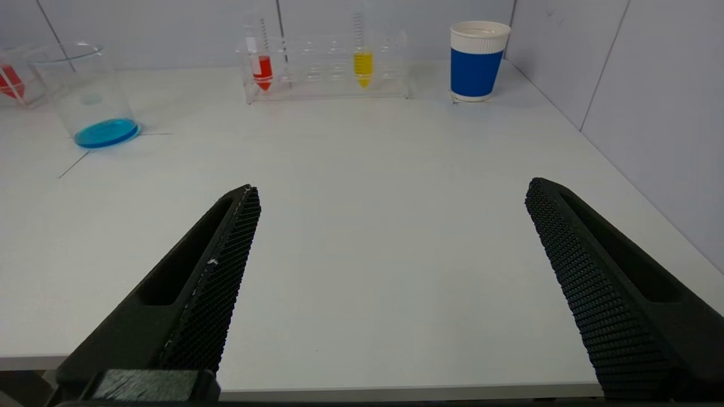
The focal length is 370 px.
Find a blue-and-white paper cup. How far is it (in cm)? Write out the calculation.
Pixel: (478, 37)
Opposite edges: (451, 61), (500, 61)
Size in the image = 500 − 451 = 49 px
Real size ≈ 6.4 cm
Depth = focal length × real size / size in the image = 370 × 6.4 / 49 = 48.3 cm
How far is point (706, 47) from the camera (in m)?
0.28
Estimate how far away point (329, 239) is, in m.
0.31
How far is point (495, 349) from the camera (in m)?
0.23
